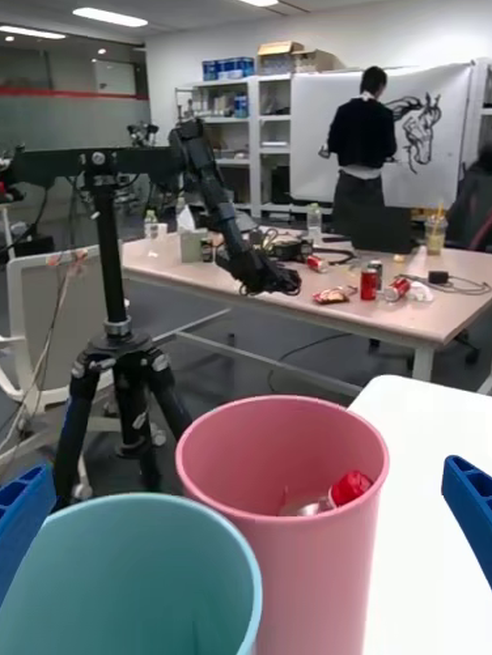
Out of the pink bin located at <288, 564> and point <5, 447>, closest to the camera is the pink bin located at <288, 564>.
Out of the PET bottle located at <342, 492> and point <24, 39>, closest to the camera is the PET bottle located at <342, 492>.
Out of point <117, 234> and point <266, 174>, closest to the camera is point <117, 234>.
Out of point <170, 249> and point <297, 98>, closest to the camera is point <170, 249>.
